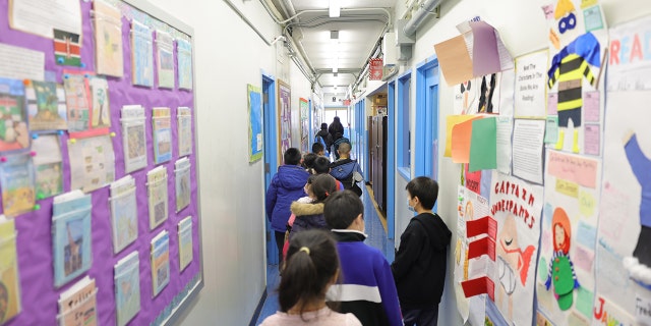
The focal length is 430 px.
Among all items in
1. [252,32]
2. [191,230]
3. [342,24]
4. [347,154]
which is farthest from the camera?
[342,24]

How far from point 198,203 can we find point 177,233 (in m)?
0.32

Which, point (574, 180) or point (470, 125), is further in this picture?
point (470, 125)

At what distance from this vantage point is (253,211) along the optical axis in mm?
3809

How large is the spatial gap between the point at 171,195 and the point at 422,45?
2.60 m

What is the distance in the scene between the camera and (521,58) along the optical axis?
1.60m

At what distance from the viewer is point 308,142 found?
9938 millimetres

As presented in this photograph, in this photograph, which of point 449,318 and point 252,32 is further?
point 252,32

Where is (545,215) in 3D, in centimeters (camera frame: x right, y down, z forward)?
(73, 17, 142)

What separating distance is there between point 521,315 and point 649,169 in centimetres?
87

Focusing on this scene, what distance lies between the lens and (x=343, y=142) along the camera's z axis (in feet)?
16.7

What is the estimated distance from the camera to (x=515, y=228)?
1661mm

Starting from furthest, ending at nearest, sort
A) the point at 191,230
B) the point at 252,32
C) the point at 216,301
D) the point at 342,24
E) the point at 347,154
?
the point at 342,24 → the point at 347,154 → the point at 252,32 → the point at 216,301 → the point at 191,230

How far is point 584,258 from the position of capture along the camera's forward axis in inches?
46.0

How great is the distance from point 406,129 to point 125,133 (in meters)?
4.31

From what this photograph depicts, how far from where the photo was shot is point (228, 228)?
2.90 m

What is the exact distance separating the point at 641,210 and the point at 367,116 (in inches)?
362

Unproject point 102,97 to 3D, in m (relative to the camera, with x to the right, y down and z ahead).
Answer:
(-0.66, -0.19, 1.27)

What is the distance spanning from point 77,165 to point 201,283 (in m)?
1.24

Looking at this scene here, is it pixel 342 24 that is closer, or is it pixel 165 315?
pixel 165 315

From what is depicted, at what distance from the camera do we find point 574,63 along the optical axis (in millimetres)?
1208

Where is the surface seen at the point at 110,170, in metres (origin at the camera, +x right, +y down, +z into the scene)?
(-0.66, 0.02, 1.32)

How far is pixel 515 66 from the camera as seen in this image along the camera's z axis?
1657 millimetres
